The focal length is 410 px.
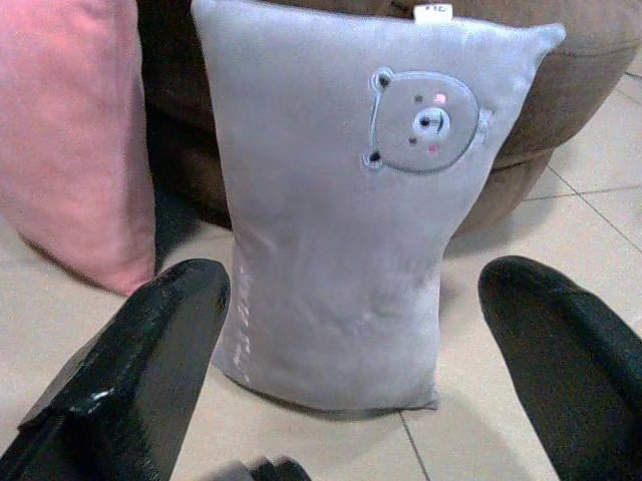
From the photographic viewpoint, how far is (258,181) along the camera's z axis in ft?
1.06

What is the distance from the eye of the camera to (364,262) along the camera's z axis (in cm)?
33.0

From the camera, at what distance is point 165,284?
8.0cm

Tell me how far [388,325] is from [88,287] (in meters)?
0.41

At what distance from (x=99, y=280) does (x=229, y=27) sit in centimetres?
36.4

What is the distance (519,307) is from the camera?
0.09 m

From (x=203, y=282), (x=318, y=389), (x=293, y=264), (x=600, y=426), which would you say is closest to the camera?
(x=600, y=426)

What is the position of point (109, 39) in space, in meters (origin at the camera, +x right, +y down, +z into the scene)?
(-0.193, -0.182, 0.368)

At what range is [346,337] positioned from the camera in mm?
370

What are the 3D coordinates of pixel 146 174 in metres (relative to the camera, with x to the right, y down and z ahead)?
(-0.212, -0.079, 0.492)

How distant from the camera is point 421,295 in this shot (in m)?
0.39

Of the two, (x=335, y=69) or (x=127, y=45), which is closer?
(x=335, y=69)

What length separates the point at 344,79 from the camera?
28.8 cm

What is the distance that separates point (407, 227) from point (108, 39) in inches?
12.38

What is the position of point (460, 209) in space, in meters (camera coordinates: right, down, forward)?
(0.113, -0.025, 0.338)

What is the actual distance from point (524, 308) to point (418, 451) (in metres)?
0.44

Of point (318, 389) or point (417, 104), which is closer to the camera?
point (417, 104)

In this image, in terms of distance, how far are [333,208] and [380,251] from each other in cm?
5.2

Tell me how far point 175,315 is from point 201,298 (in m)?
0.01

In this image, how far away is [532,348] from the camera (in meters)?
0.08

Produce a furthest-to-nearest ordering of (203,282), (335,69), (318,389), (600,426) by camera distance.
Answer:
1. (318,389)
2. (335,69)
3. (203,282)
4. (600,426)

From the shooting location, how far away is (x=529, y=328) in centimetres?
8.4

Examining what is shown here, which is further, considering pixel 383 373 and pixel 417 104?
pixel 383 373
